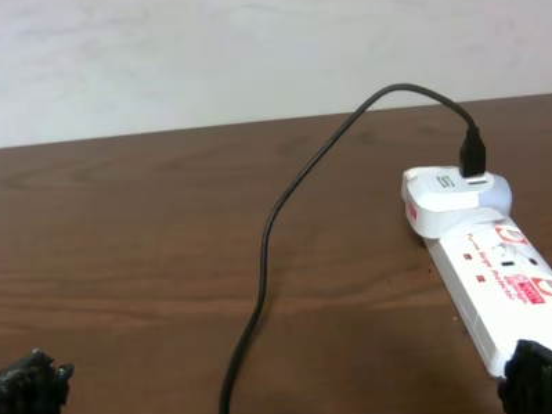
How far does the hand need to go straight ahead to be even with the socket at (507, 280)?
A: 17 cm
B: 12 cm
A: 17 cm

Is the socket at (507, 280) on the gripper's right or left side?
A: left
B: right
B: right

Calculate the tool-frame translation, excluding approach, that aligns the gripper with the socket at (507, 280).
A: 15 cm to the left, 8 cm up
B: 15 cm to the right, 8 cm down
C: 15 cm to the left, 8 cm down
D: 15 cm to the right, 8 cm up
B: 15 cm to the right, 8 cm down

